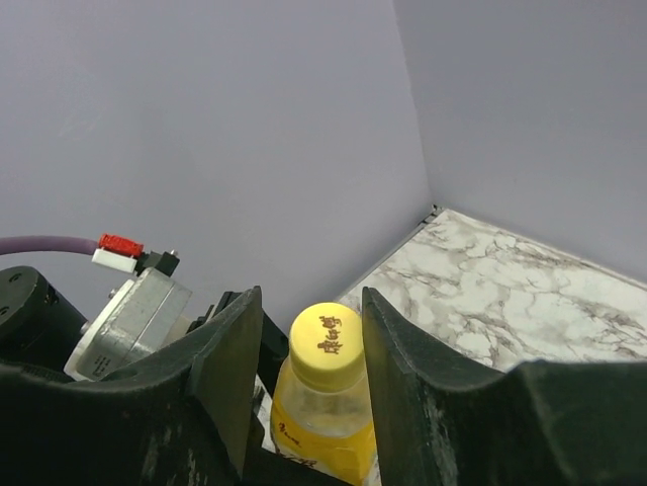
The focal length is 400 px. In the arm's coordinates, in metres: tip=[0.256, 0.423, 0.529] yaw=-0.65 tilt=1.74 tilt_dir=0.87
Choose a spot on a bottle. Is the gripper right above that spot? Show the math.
Bottle: at (321, 429)
Going straight down, the gripper lands at: (317, 311)
Error right in the picture ≈ -0.016 m
Error up in the picture ≈ -0.019 m
Picture right, in the arm's axes = (cos(yaw), sin(yaw)) = (cos(-0.65), sin(-0.65)) = (0.796, -0.605)
Picture up, in the arm's axes = (-sin(yaw), cos(yaw)) = (0.605, 0.796)
Move = error right × picture right + error up × picture up = -0.016 × (0.796, -0.605) + (-0.019) × (0.605, 0.796) = (-0.024, -0.005) m
New position = tip + move = (0.256, 0.423) + (-0.024, -0.005) = (0.232, 0.418) m
Distance to move = √((-0.024)² + (-0.005)²) = 0.025 m
Lined up (within 0.02 m)? 0.025 ≥ 0.02, so no
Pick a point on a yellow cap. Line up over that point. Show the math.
Yellow cap: at (327, 346)
Going straight down, the gripper lands at: (317, 311)
Error right in the picture ≈ 0.003 m
Error up in the picture ≈ -0.014 m
Picture right, in the arm's axes = (cos(yaw), sin(yaw)) = (cos(-0.65), sin(-0.65)) = (0.796, -0.605)
Picture up, in the arm's axes = (-sin(yaw), cos(yaw)) = (0.605, 0.796)
Move = error right × picture right + error up × picture up = 0.003 × (0.796, -0.605) + (-0.014) × (0.605, 0.796) = (-0.006, -0.013) m
New position = tip + move = (0.256, 0.423) + (-0.006, -0.013) = (0.250, 0.410) m
Distance to move = √((-0.006)² + (-0.013)²) = 0.014 m
Lined up already (within 0.02 m)? 0.014 < 0.02, so yes
